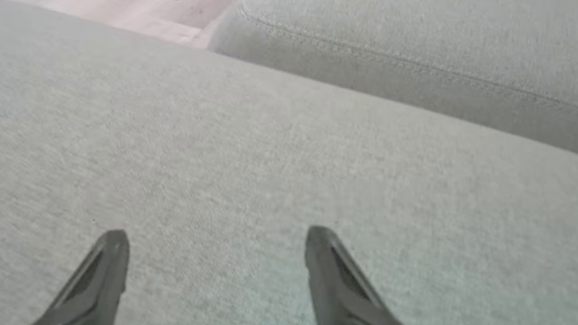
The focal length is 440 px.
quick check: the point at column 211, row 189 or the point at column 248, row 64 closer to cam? the point at column 211, row 189
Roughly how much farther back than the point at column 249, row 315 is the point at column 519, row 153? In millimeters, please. about 127 millimeters
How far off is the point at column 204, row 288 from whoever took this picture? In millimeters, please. about 134 millimeters
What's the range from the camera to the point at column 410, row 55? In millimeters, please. about 411 millimeters
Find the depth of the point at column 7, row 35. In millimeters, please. about 256 millimeters
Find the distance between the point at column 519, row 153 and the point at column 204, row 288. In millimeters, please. about 196 millimeters
